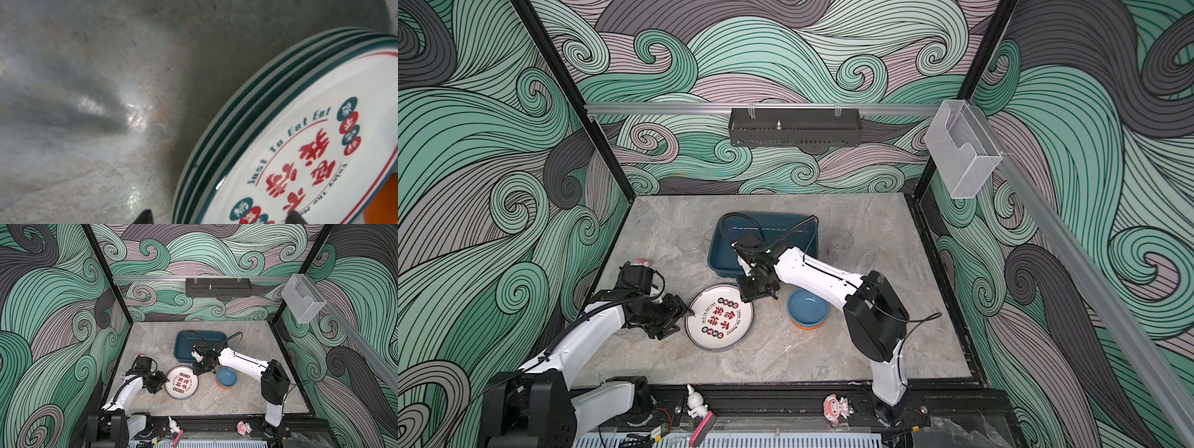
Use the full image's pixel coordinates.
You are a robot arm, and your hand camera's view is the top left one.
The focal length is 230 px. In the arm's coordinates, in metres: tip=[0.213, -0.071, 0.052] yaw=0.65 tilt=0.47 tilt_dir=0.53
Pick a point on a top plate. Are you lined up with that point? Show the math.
Top plate: at (303, 149)
Going straight down, the gripper lands at: (209, 207)
Gap right in the image ≈ 0.078 m
Gap up in the image ≈ -0.017 m (measured parallel to the ground, though from here the point appears above the landing spot)
Image right, in the arm's axes = (cos(yaw), sin(yaw)) = (cos(0.65), sin(0.65)) = (0.796, 0.605)
Image up, in the arm's axes = (-sin(yaw), cos(yaw)) = (-0.605, 0.796)
Move = gap right × image right + gap up × image up = 0.078 × (0.796, 0.605) + (-0.017) × (-0.605, 0.796) = (0.072, 0.034) m
New position = tip + move = (0.213, -0.071) + (0.072, 0.034) = (0.285, -0.037) m
Distance to move = √(0.072² + 0.034²) = 0.080 m
Lined up (within 0.02 m)? 0.080 ≥ 0.02, so no
